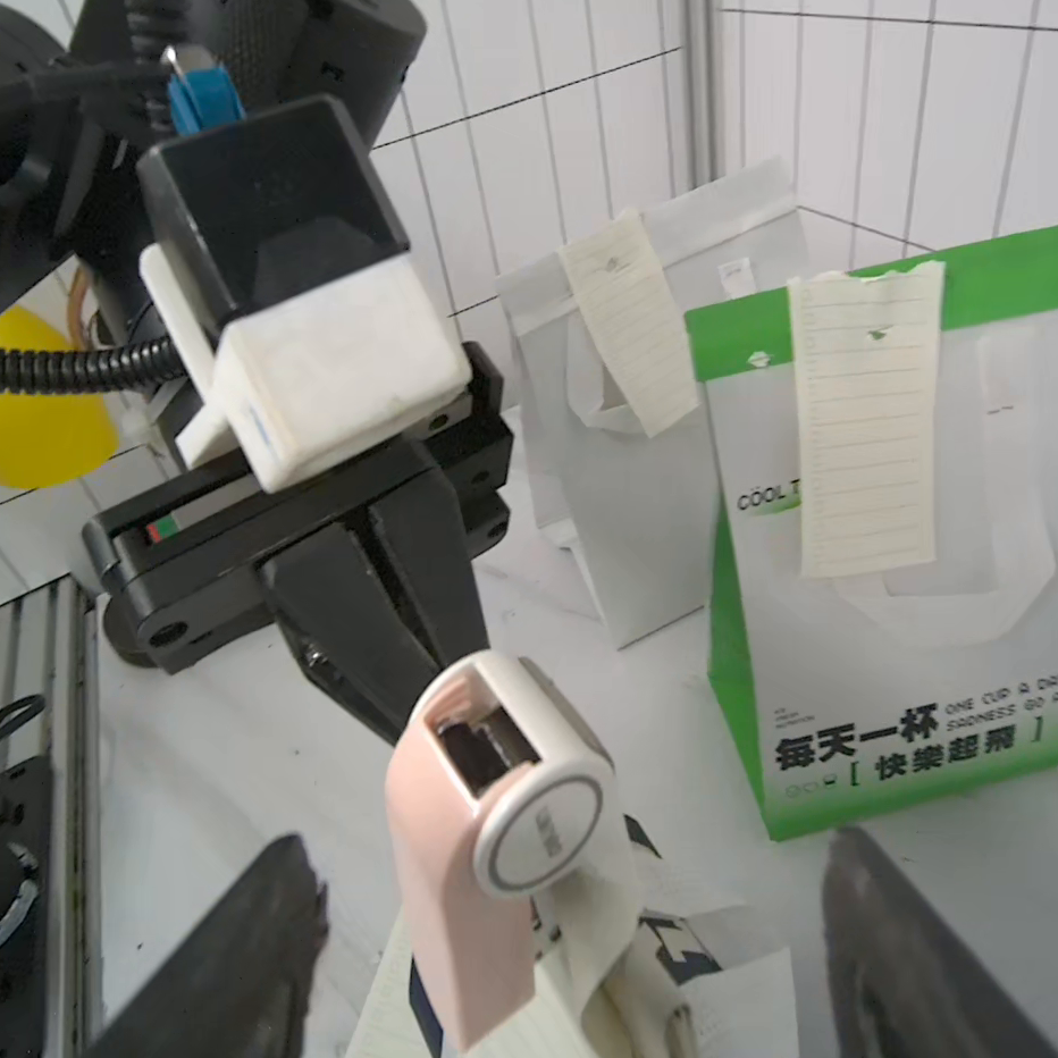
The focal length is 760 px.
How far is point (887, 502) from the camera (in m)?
0.358
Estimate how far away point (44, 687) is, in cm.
59.2
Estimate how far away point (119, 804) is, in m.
0.504
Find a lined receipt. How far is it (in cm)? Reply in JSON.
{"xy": [867, 324], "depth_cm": 34.8}
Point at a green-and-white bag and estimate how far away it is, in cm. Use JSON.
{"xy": [913, 683], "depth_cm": 38.3}
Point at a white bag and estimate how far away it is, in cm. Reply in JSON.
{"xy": [626, 489], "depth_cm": 50.7}
